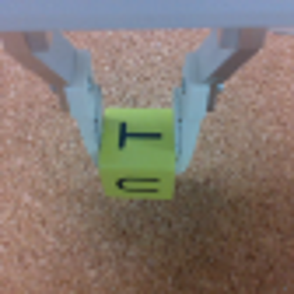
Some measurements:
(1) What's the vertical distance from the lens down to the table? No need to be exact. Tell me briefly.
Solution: The lens's height over the table is 20 centimetres.
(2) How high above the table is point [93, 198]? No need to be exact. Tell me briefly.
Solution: Measured up from the table, point [93, 198] is at 0 centimetres.
